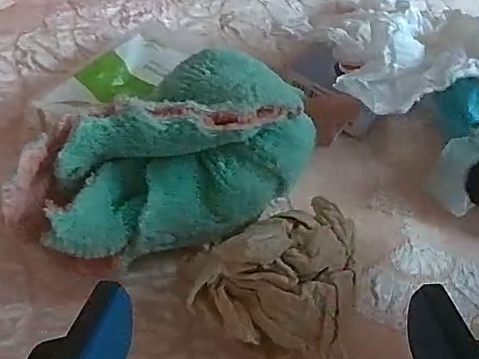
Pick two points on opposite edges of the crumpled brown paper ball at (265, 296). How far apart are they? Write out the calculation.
Real span ~ 4.9 cm
Opposite edges: (203, 319), (356, 263)
Span in pixels = sqrt((356 - 203)**2 + (319 - 263)**2) = 163 px
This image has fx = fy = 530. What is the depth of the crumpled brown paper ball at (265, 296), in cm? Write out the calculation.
Depth = focal length * real span / span in pixels = 530 * 4.9 / 163 = 15.9 cm
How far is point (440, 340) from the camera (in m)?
0.091
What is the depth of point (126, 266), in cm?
18.4
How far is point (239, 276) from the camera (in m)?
0.146
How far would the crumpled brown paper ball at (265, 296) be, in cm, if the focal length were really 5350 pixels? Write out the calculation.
Depth = focal length * real span / span in pixels = 5350 * 4.9 / 163 = 160.8 cm
